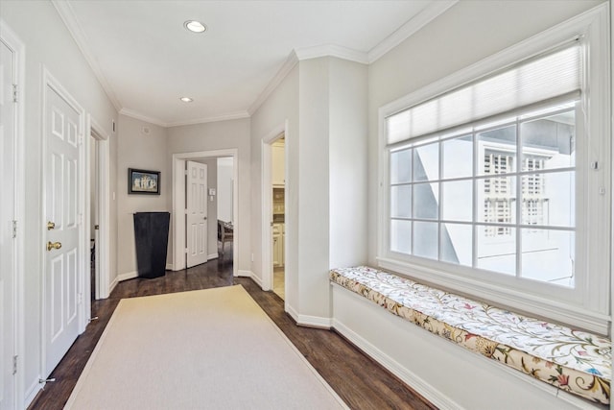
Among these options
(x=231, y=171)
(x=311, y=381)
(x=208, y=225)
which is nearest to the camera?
(x=311, y=381)

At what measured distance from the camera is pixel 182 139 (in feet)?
16.4

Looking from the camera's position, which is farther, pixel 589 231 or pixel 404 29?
pixel 404 29

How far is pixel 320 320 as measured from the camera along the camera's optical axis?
2777 mm

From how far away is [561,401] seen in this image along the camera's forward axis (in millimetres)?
1165

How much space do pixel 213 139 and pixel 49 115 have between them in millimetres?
2910

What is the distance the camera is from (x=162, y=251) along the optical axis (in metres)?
4.70

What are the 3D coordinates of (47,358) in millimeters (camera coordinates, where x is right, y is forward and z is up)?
(-1685, 1967, -997)

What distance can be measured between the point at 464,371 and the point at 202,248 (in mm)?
4967

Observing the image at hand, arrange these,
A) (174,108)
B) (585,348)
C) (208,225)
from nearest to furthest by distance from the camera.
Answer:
(585,348), (174,108), (208,225)

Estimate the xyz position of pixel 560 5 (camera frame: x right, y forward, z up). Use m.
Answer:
(1.24, 1.48, 0.97)

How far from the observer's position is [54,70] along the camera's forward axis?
207 cm

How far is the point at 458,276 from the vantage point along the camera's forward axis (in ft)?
6.58

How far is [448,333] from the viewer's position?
1.55m

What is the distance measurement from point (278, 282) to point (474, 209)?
305 centimetres

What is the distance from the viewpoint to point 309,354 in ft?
7.47

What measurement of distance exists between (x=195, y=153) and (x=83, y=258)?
2594mm

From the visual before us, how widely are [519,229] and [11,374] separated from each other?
2.79 metres

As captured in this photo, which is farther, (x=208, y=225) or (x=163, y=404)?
(x=208, y=225)

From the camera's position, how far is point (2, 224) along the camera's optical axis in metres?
1.46

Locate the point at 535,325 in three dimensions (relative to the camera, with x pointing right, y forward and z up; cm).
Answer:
(113, 150, -59)

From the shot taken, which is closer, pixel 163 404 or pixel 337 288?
pixel 163 404

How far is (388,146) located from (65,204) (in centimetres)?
262
